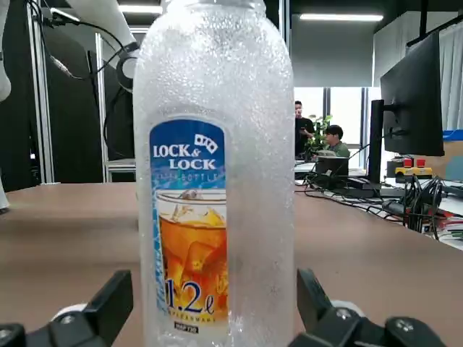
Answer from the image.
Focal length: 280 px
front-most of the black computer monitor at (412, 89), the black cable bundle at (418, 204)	black cable bundle
